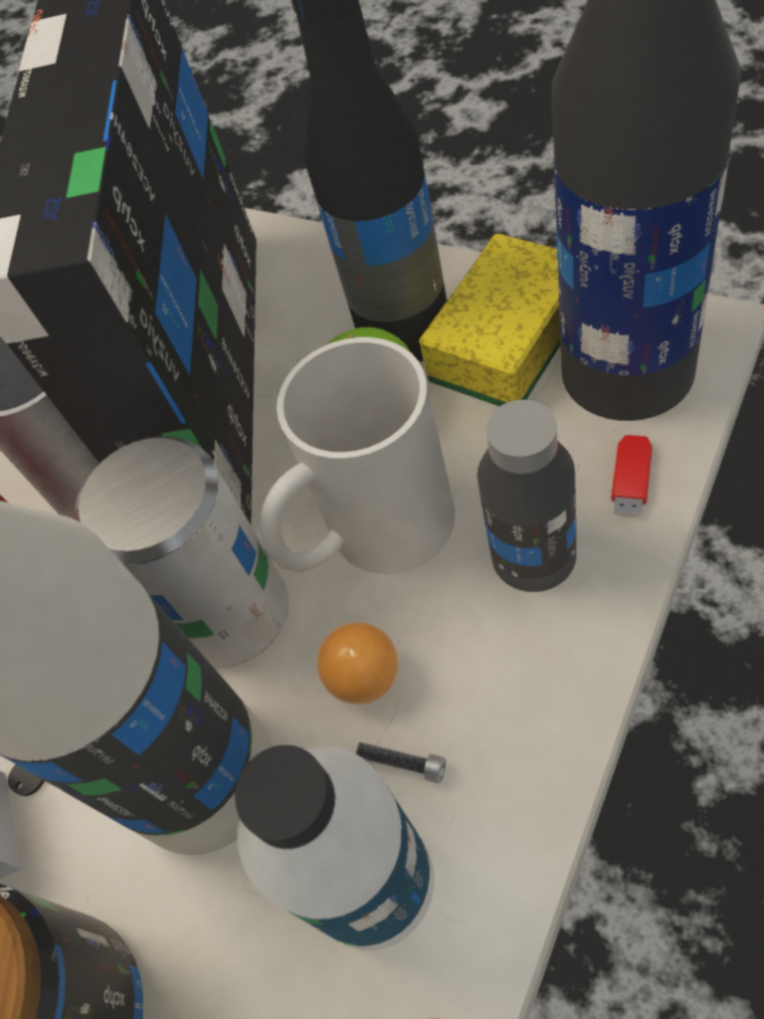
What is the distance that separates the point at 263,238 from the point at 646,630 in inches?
15.45

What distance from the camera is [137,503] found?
39.7cm

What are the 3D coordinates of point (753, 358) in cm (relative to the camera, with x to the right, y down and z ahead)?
(21.5, -8.7, 53.2)

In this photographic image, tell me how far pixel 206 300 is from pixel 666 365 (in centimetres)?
25.0

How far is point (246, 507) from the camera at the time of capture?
0.524m

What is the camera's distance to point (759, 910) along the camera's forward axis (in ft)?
3.123

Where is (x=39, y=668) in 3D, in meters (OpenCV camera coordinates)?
(-0.103, 0.048, 0.276)

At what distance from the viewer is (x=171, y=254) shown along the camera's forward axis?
18.05 inches

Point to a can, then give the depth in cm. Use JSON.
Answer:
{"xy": [187, 545], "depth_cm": 38.9}

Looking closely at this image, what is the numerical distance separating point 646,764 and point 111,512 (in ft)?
2.712

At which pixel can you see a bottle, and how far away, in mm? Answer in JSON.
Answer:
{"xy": [332, 845], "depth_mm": 303}

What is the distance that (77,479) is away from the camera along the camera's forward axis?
0.505m

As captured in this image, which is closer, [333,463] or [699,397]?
[333,463]

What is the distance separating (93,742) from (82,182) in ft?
0.747

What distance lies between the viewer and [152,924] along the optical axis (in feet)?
1.384

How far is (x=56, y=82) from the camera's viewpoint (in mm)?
429

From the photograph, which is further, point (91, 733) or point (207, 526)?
point (207, 526)

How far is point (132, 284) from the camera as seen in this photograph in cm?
39.8

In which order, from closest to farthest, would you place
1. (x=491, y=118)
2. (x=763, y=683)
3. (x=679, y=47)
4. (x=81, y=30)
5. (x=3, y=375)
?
1. (x=679, y=47)
2. (x=81, y=30)
3. (x=3, y=375)
4. (x=763, y=683)
5. (x=491, y=118)
